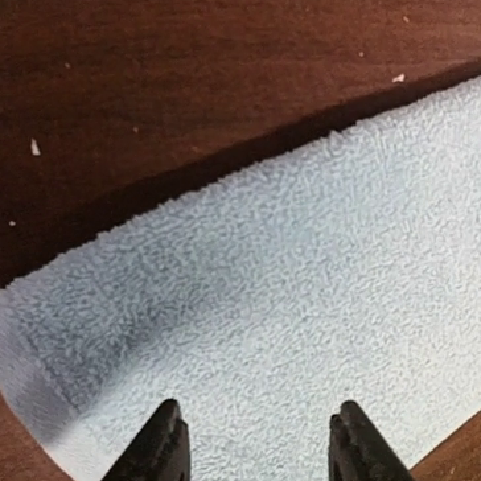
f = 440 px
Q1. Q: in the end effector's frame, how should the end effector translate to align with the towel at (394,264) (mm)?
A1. right: 48 mm / up: 1 mm

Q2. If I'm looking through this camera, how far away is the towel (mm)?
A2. 150 mm

